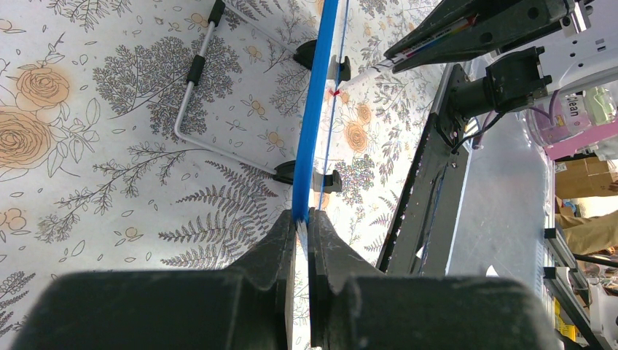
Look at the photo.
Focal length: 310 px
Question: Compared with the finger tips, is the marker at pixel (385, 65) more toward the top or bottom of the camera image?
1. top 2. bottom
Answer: 1.

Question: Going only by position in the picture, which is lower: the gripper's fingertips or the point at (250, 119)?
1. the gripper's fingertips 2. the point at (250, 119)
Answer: 1.

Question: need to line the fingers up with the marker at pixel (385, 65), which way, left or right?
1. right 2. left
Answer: 1.

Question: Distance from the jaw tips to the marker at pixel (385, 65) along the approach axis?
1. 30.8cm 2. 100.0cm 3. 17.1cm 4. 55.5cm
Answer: 3.

